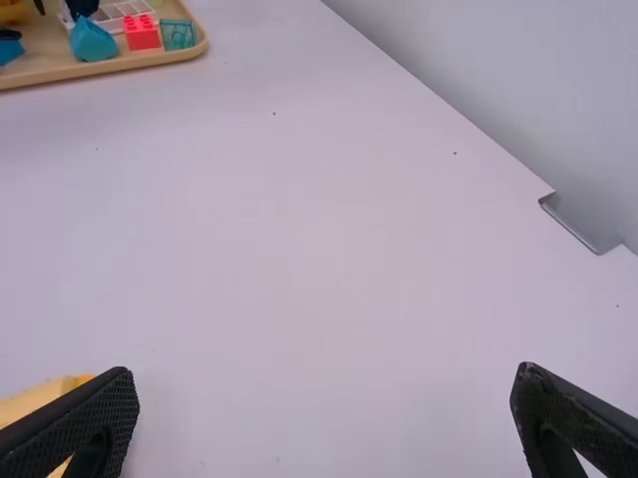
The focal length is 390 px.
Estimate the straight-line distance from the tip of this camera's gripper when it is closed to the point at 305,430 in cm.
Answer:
12.8

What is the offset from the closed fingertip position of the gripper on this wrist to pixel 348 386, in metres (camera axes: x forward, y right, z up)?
(0.127, 0.015, -0.046)

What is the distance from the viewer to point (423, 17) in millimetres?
440

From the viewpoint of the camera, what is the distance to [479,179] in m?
0.34

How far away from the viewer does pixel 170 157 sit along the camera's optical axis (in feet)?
1.06

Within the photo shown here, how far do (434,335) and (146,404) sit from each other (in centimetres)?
17.1

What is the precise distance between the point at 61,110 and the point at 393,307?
0.34 metres

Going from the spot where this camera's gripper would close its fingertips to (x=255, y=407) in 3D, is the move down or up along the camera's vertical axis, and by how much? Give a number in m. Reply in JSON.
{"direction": "down", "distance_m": 0.054}

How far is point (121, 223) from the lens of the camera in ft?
0.91

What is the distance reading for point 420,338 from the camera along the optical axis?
245 mm

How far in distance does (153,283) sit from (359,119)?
0.810 feet

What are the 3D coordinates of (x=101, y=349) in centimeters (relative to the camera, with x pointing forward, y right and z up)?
(22.1, -12.5, -6.0)

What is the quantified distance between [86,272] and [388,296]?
0.647ft

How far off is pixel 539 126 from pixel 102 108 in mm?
406

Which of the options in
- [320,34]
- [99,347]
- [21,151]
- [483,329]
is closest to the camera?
[99,347]

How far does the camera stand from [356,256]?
0.915ft

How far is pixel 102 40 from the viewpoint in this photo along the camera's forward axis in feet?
1.26

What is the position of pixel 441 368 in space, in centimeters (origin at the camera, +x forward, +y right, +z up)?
(23.3, 7.2, -7.5)

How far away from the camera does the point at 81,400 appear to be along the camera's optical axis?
0.246 ft

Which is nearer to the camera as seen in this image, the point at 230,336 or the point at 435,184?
the point at 230,336

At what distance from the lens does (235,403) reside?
0.21m

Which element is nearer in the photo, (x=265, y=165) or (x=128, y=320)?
(x=128, y=320)

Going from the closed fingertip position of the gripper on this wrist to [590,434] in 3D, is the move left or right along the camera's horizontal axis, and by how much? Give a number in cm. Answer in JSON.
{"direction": "right", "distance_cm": 4.6}

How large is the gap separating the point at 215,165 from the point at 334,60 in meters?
0.22

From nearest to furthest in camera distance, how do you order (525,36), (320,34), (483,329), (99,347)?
(99,347) < (483,329) < (525,36) < (320,34)

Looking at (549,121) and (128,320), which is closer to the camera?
(128,320)

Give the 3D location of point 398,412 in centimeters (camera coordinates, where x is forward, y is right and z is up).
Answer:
(21.5, 4.3, -9.4)
